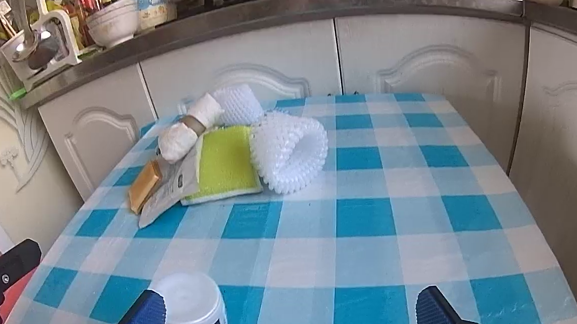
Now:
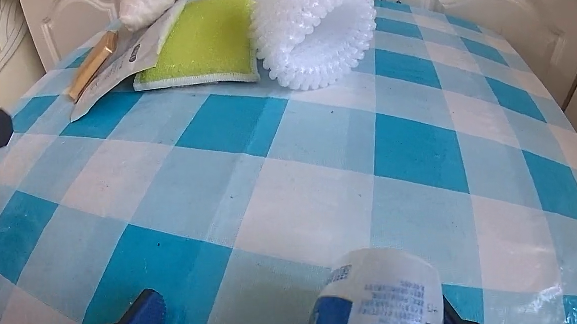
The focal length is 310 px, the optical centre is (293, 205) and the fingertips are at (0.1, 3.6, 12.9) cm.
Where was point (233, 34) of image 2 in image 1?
[240, 160]
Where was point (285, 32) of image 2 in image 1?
[273, 162]
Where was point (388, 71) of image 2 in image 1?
[345, 164]
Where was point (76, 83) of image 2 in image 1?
[134, 199]
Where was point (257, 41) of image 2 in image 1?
[257, 165]
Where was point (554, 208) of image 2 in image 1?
[464, 228]
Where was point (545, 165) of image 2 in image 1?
[460, 200]
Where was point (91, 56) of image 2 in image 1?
[140, 179]
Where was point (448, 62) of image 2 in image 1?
[390, 143]
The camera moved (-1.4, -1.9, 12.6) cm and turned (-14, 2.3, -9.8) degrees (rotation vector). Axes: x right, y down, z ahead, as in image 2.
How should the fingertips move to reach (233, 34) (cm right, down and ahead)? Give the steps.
Match in image 1: (240, 160)
Lens distortion: too large to triangulate
Depth: about 20.9 cm
Right of the camera: about -4.7 cm
Down from the camera: about -13.3 cm
Offset = (right, down, depth) - fingertips = (-4.7, -13.3, 20.9) - (0.1, 3.6, 12.9) = (-4.8, -16.9, 8.0) cm
Would the fingertips close on that exact spot? no
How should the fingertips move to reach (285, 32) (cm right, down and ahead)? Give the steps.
Match in image 1: (273, 162)
Lens distortion: too large to triangulate
Depth: about 16.3 cm
Right of the camera: about -0.5 cm
Down from the camera: about -10.3 cm
Offset = (right, down, depth) - fingertips = (-0.5, -10.3, 16.3) - (0.1, 3.6, 12.9) = (-0.6, -13.9, 3.4) cm
Would the fingertips close on that exact spot? no
